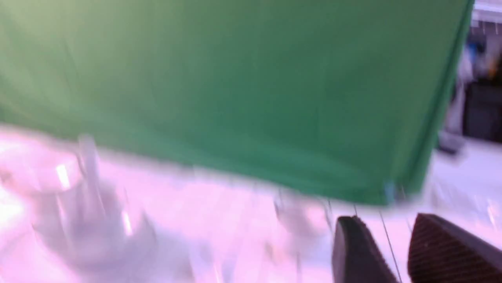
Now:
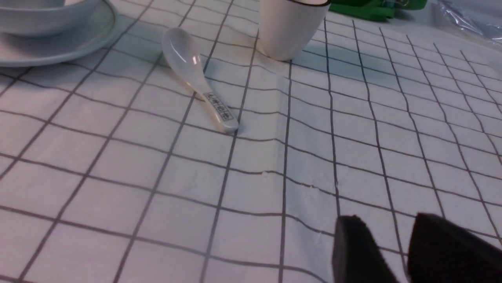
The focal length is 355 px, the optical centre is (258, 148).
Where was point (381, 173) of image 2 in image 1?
out of view
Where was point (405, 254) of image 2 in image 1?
out of view
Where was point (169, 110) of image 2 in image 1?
out of view
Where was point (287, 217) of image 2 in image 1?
out of view
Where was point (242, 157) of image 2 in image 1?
out of view
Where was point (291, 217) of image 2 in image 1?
out of view
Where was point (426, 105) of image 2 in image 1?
out of view
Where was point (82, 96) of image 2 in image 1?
out of view
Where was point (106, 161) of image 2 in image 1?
out of view
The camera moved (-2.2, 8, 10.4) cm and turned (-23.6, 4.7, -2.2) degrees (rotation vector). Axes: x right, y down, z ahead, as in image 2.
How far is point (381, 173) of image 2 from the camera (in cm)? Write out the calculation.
Same point in image 1: out of view, so can't triangulate
Estimated depth ≈ 32.7 cm
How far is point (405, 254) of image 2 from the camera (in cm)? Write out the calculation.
Same point in image 1: out of view, so can't triangulate
Estimated depth ≈ 26.5 cm
